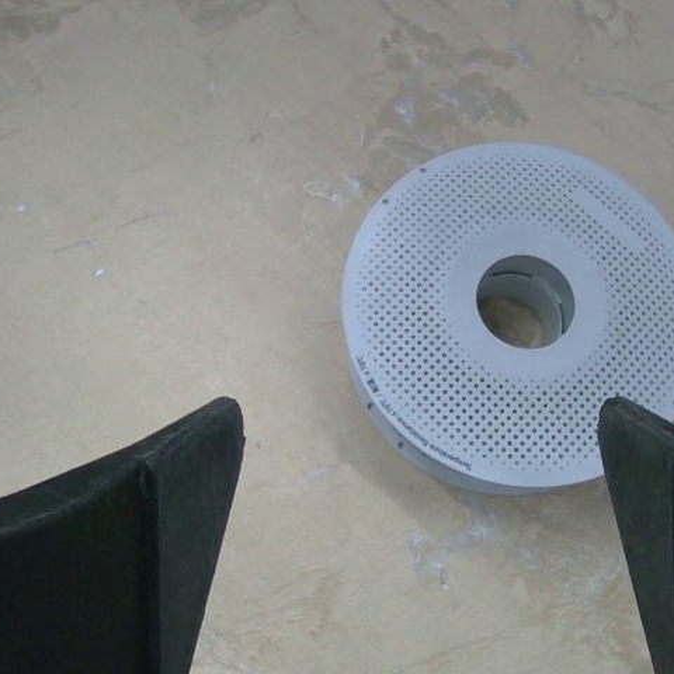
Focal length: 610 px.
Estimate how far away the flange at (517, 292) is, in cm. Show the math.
Actual size ≈ 19.9 cm
Opposite edges: (491, 143), (553, 487)
Size in the image = √((553 − 491)² + (487 − 143)²) = 350 px
Depth = focal length × actual size / size in the image = 610 × 19.9 / 350 = 34.7 cm
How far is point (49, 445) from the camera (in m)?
0.352
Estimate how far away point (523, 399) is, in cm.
31.6
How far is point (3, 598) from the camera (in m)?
0.065
